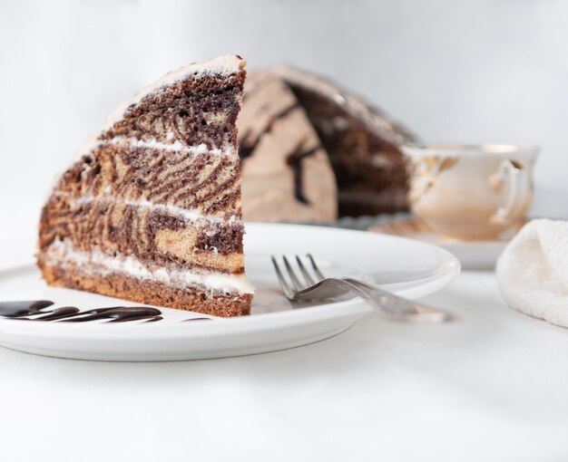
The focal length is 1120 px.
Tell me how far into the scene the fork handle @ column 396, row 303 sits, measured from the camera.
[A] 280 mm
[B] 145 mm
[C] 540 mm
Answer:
C
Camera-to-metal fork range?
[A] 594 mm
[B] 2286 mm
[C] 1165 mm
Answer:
A
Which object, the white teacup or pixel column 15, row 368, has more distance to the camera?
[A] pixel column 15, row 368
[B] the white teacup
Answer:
B
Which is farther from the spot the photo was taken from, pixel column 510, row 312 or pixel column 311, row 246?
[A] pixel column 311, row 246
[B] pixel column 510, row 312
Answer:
A
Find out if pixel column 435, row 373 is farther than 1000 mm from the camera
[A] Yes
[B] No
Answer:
B
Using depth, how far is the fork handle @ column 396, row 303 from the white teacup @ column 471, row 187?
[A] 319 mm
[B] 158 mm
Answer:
A
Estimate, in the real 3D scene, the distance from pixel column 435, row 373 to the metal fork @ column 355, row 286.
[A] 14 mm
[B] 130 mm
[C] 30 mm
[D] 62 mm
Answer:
D
